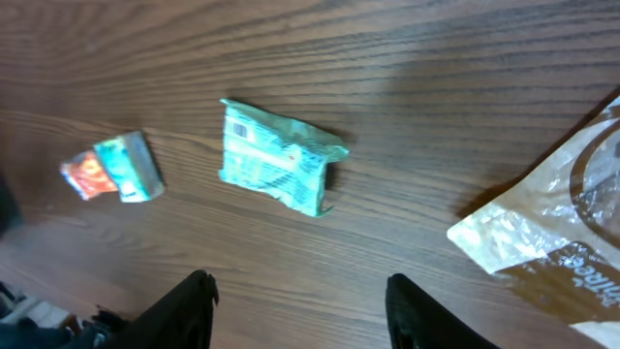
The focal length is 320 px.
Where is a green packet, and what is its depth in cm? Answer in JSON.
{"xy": [281, 151], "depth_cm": 24.7}
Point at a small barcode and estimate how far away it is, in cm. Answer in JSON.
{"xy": [239, 130], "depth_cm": 26.2}
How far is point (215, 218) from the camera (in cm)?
35.1
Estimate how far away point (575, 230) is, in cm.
19.1
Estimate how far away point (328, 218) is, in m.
0.293
